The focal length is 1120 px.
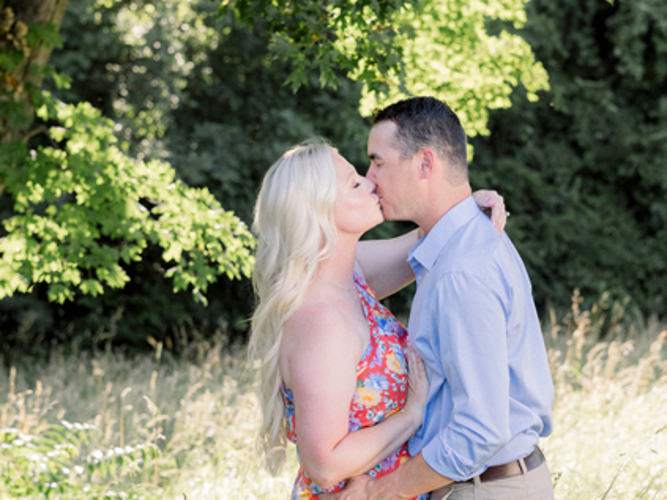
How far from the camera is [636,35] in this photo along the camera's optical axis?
1669cm

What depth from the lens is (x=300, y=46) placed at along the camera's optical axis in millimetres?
5503

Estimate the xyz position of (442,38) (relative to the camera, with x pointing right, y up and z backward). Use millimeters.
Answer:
(853, 1643, -8868)

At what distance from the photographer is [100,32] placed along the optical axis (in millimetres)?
14730

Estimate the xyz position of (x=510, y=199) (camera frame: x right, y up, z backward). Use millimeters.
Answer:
(2682, 759, -17026)

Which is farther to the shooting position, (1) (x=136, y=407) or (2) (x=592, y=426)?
(1) (x=136, y=407)

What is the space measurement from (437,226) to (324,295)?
40 centimetres

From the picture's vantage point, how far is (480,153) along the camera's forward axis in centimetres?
1707

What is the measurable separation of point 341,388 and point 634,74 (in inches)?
587

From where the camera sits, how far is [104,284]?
53.1ft

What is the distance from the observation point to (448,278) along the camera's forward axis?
120 inches

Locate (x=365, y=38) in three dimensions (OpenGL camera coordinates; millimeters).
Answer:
(152, 997, -5400)

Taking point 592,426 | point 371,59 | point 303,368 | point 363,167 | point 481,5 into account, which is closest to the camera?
point 303,368

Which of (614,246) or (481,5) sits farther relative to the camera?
(614,246)

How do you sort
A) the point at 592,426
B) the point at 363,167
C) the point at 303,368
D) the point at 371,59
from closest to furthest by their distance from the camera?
the point at 303,368 < the point at 371,59 < the point at 592,426 < the point at 363,167

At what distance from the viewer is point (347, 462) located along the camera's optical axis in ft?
9.87

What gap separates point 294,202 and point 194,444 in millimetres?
5209

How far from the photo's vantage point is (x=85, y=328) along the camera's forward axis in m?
15.0

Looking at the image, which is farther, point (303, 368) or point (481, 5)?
point (481, 5)

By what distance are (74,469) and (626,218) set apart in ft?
41.1

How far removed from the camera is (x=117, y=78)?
1508 cm

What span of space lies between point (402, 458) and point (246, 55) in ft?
42.3

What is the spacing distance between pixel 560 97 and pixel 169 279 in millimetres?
6367
